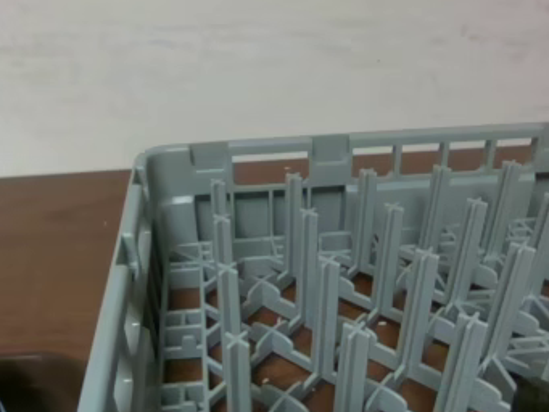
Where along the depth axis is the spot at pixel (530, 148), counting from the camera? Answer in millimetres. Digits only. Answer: 456
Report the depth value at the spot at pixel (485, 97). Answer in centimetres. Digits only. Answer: 60.9
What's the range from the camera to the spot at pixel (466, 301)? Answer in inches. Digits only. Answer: 14.5
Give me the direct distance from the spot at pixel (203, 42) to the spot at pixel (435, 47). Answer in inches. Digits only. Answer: 9.7
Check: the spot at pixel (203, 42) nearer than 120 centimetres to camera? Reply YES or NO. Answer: YES.
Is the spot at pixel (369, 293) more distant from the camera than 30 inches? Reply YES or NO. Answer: NO.
